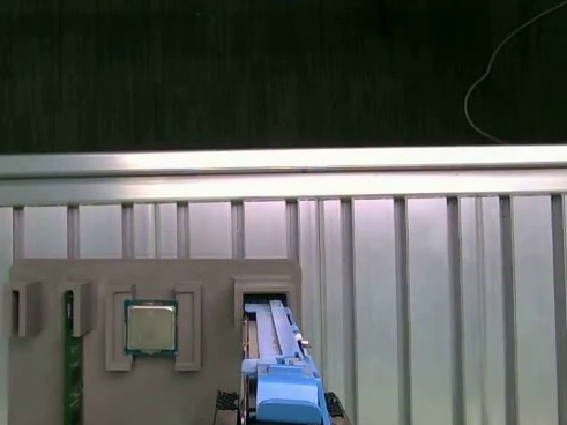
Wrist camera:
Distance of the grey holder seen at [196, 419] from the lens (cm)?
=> Roughly 31.4cm.
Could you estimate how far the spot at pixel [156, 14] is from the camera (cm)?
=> Roughly 113.2cm.
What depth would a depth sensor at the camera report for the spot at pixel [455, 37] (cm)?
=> Roughly 120.8cm.
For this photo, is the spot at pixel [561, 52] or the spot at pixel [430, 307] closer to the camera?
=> The spot at pixel [430, 307].
